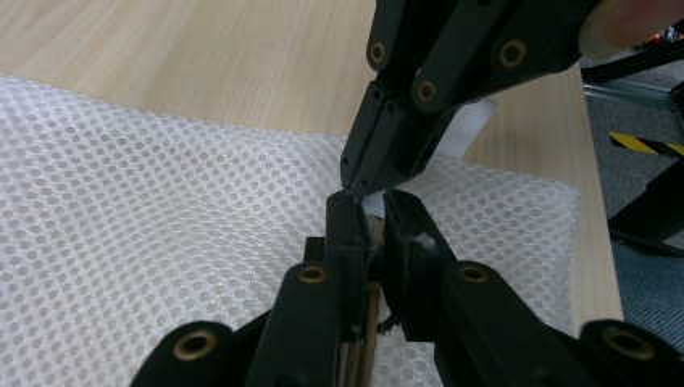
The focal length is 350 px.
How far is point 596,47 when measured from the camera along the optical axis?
6.1cm

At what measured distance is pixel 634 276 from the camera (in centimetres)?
17.1

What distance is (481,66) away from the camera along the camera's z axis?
7.6cm

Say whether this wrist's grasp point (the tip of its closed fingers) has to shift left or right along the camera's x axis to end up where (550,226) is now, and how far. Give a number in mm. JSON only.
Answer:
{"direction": "right", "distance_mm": 61}

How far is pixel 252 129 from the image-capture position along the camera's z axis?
0.442 feet

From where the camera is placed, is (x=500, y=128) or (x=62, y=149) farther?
(x=500, y=128)

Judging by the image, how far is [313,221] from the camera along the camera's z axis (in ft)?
0.392

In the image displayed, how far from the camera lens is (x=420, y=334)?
7.4cm

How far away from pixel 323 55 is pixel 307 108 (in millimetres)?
33

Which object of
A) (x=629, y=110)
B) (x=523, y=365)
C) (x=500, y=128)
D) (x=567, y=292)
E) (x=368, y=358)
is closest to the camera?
(x=523, y=365)

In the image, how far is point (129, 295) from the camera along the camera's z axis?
10.6 centimetres

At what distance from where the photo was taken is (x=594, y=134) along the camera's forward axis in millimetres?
1018

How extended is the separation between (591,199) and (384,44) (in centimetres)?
11.0

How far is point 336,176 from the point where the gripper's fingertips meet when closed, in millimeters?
23

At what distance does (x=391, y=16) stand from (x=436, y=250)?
5.9cm

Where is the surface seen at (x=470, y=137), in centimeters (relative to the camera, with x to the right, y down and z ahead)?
(4.9, -2.1, 13.3)

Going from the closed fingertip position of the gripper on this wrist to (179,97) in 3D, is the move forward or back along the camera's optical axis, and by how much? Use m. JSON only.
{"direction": "forward", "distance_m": 0.032}

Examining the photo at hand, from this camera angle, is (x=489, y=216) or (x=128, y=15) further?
(x=128, y=15)

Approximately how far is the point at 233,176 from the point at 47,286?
0.065m

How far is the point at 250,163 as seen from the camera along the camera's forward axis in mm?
129

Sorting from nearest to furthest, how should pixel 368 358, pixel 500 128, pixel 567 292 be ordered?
pixel 368 358 → pixel 567 292 → pixel 500 128

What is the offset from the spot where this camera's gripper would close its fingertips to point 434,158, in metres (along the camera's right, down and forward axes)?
(0.025, -0.020, 0.017)

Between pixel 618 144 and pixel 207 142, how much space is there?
1230 mm

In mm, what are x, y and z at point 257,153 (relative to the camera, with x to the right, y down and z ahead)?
(-31, -15, 130)

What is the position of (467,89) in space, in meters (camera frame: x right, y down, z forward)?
(0.029, -0.024, 0.081)

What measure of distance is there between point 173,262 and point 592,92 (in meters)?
1.318
